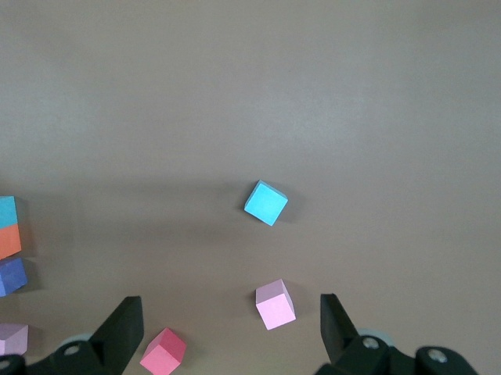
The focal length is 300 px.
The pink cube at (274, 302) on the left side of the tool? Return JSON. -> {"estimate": false}
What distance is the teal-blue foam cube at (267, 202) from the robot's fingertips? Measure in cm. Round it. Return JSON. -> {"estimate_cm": 40}
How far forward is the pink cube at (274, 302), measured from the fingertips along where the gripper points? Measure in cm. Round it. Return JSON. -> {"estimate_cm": 39}
